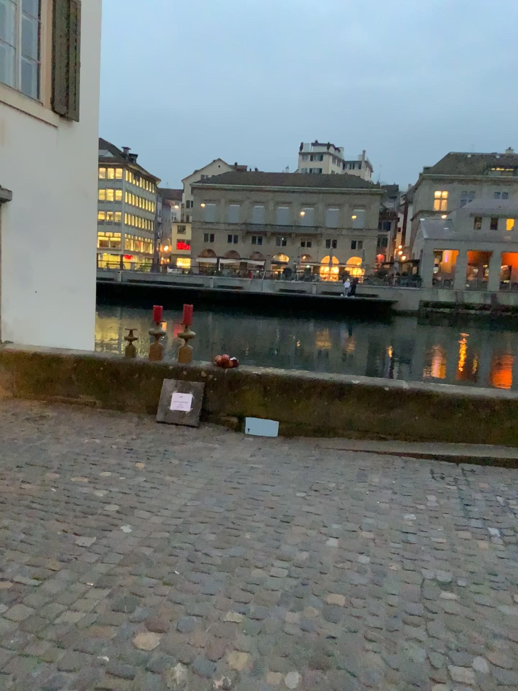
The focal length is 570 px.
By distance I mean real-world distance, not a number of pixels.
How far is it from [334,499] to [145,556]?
1458mm

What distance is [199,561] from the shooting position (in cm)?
283

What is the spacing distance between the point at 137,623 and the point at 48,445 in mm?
2728

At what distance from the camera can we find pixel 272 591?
258 centimetres

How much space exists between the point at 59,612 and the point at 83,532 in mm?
812

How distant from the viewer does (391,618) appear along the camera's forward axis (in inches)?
95.0

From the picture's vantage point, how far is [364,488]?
411 centimetres

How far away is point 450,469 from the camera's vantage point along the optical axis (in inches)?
191

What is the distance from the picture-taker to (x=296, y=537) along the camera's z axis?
319 cm

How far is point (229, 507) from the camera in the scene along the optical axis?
141 inches

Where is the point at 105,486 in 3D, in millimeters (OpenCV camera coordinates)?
(-1026, 993, 3836)

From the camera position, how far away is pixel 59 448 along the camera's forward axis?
15.1 feet

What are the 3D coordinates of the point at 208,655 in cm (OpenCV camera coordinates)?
(-18, 116, 208)

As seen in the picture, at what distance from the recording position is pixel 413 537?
10.7 ft

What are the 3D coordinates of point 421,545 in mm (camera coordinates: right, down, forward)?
(903, 1148, 3164)
